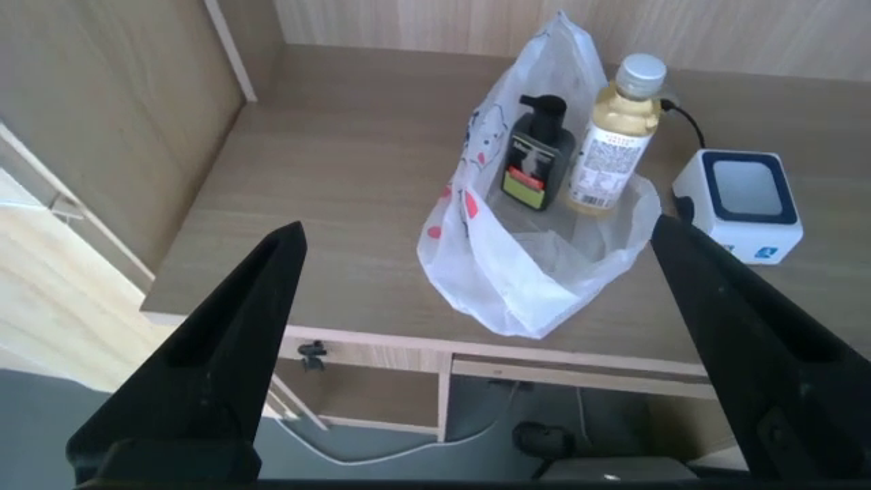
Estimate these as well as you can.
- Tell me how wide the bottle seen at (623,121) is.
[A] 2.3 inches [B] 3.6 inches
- [A] 2.3 inches
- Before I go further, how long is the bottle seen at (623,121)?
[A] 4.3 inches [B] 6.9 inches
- [B] 6.9 inches
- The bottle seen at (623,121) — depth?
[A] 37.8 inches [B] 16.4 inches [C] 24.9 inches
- [B] 16.4 inches
